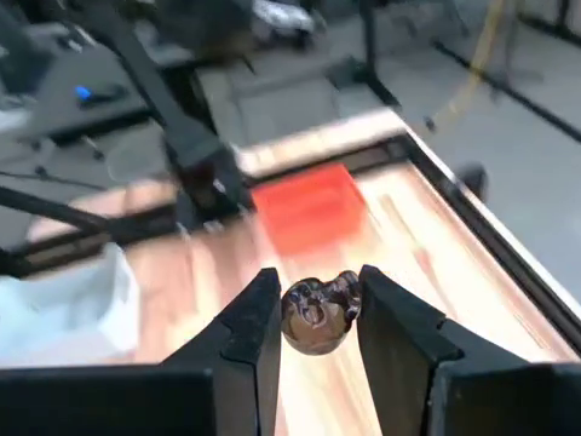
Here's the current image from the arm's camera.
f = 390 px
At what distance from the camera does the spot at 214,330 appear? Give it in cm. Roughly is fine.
approximately 7 centimetres

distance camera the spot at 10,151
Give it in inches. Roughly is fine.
approximately 112 inches

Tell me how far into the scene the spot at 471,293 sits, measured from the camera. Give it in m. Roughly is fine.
approximately 0.49 metres

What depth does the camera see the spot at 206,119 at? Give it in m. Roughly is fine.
approximately 1.05 metres

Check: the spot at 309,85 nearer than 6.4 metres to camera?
yes

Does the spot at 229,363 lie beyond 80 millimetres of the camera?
no

